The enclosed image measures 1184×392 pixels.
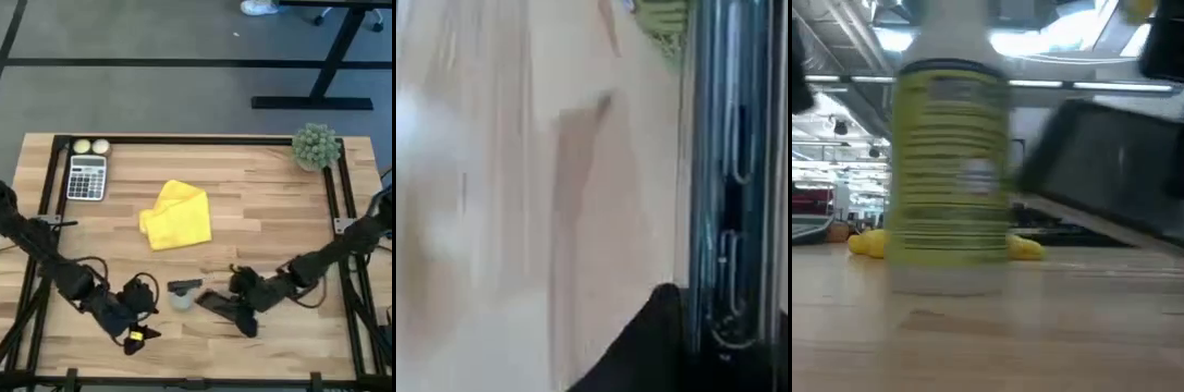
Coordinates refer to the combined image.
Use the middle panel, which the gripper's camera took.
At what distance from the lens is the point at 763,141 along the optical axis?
0.063m

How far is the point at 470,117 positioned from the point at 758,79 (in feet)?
0.658

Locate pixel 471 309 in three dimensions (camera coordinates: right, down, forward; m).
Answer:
(-0.045, 0.044, 0.204)

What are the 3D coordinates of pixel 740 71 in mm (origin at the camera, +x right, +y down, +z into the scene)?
(19, -16, 64)

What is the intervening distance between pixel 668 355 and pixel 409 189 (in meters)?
0.206

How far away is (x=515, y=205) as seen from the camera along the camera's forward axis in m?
0.213

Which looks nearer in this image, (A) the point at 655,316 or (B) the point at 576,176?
(A) the point at 655,316

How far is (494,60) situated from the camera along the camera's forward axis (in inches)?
10.05

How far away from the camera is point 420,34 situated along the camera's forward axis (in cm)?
29.6

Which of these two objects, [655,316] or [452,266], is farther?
[452,266]

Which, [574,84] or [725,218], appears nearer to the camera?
[725,218]

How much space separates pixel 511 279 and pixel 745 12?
15.4 centimetres

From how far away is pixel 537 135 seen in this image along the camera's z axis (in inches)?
8.74

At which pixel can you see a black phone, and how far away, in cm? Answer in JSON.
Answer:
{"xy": [727, 138], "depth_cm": 6.5}

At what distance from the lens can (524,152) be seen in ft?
0.728

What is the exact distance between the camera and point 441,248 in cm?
22.5

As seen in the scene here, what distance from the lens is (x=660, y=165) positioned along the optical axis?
0.184 meters
